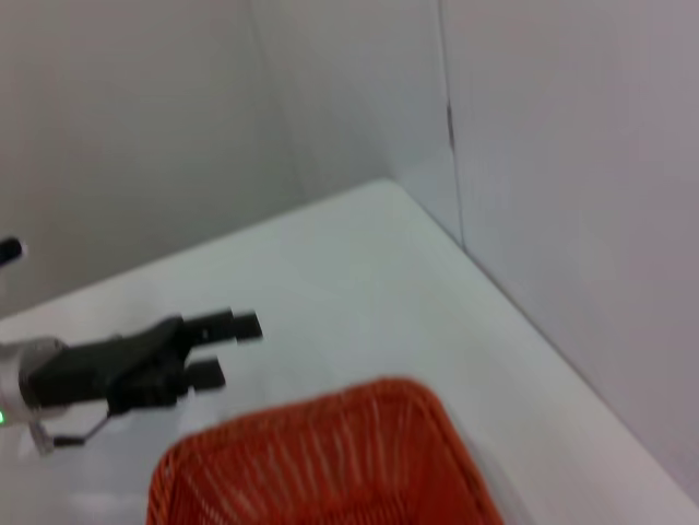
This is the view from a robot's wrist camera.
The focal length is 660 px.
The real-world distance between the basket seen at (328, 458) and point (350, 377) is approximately 117 mm.
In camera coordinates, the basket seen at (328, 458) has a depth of 480 mm.
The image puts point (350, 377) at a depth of 589 mm.
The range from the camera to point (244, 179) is 1059 mm.
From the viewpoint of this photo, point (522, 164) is 498 mm away.
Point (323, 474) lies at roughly 483 mm from the camera.
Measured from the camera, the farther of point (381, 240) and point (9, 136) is point (9, 136).
